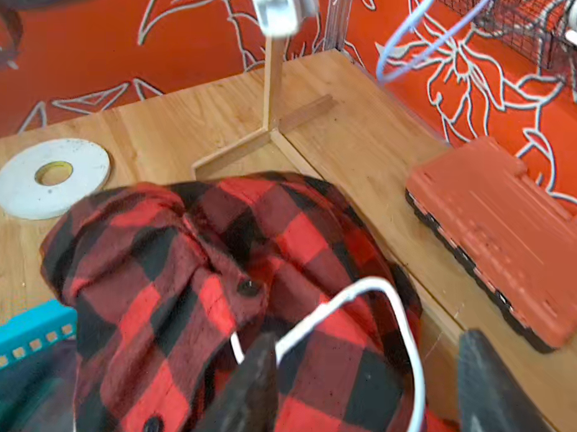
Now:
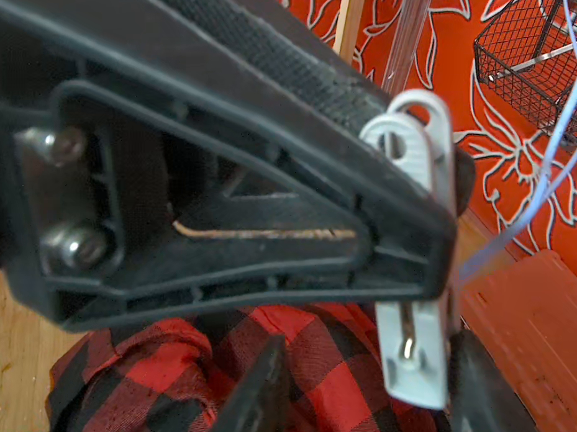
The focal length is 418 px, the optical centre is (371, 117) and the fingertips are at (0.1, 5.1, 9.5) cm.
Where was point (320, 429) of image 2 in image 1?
[287, 258]
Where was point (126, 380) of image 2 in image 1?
[110, 227]
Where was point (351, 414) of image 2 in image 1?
[312, 247]
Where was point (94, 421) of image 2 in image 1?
[87, 257]
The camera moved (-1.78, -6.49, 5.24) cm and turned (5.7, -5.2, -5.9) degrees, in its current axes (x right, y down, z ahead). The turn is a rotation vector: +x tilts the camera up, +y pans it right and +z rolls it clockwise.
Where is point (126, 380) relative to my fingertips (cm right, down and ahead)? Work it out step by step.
In image 1: (110, 227)
Lens distortion: small
Corrected for the turn = (110, 227) rotated by (-5.7, 5.2, 5.9) degrees = (142, 240)
Disparity in y = 240 - 380 = -140 px
Pixels from centre = 240 - 117 = 123 px
Depth = (focal length * move down - pixels from centre * move ahead) / disparity = (418 * (-6.49) - 123 * 5.24) / (-140) = (-2712.82 - 644.52) / (-140) = -3357.34 / (-140) = 24.0 cm
Right of the camera ≈ -14.1 cm
Down from the camera ≈ 14.1 cm
From the fingertips = (right, down, depth) - fingertips = (-14.1, 14.1, 24.0) - (0.1, 5.1, 9.5) = (-14.2, 9.0, 14.5) cm
If I closed now, would that point be between the fingertips? no
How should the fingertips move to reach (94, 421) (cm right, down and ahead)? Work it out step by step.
In image 1: (87, 257)
Lens distortion: small
Corrected for the turn = (87, 257) rotated by (-5.7, 5.2, 5.9) degrees = (116, 267)
Disparity in y = 267 - 421 = -154 px
Pixels from centre = 267 - 117 = 150 px
Depth = (focal length * move down - pixels from centre * move ahead) / disparity = (418 * (-6.49) - 150 * 5.24) / (-154) = (-2712.82 - 786) / (-154) = -3498.82 / (-154) = 22.7 cm
Right of the camera ≈ -15.1 cm
Down from the camera ≈ 15.5 cm
From the fingertips = (right, down, depth) - fingertips = (-15.1, 15.5, 22.7) - (0.1, 5.1, 9.5) = (-15.2, 10.4, 13.2) cm
If I closed now, would that point be between the fingertips? no
